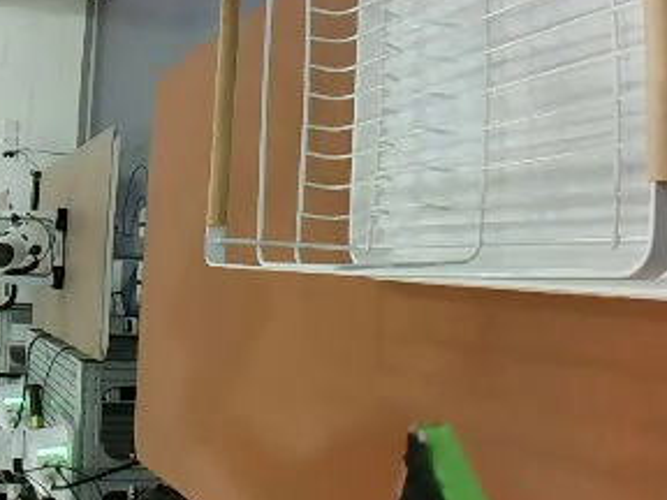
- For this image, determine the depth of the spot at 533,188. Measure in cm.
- The spot at 533,188 sits 53.2 cm from the camera.
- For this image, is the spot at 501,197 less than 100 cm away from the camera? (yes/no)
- yes
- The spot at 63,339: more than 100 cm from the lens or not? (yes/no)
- yes
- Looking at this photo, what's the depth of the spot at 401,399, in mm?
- The camera is separated from the spot at 401,399 by 645 mm.
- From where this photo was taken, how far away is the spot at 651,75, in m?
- In this image, the depth of the spot at 651,75 is roughly 0.280 m.
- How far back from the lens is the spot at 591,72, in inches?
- Looking through the camera, the spot at 591,72 is about 19.2 in away.
